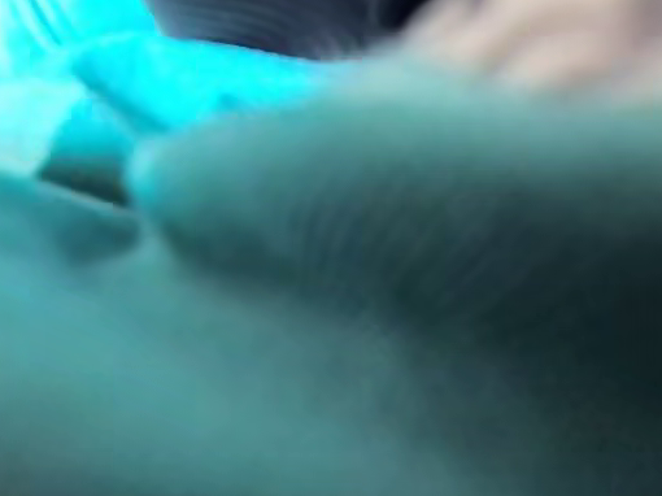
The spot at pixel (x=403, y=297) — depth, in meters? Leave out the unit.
0.057
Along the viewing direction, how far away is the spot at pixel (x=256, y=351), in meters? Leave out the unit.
0.059
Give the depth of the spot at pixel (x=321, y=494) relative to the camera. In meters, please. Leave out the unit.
0.047
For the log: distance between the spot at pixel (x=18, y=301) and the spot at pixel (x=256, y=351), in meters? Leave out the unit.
0.035
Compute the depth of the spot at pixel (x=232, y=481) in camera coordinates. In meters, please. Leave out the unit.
0.047
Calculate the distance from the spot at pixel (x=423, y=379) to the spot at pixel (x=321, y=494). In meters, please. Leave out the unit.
0.021
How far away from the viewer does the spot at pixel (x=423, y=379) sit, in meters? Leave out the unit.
0.058
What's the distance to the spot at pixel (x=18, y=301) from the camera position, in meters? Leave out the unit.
0.063
